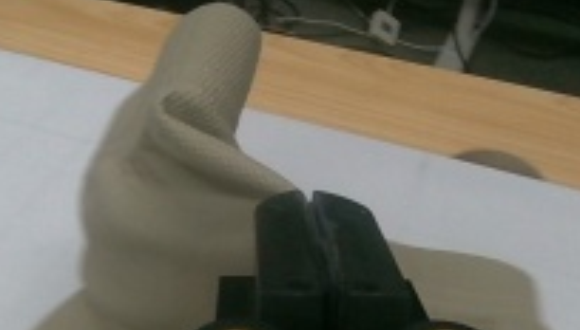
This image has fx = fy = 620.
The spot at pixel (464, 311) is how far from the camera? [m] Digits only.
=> 0.220
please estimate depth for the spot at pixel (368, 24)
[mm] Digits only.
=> 1719
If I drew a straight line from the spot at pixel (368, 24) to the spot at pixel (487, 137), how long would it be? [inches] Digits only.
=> 57.0
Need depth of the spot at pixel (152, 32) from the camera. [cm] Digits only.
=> 39.2
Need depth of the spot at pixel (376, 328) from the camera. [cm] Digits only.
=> 7.4
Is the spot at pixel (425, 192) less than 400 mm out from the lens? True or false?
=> True
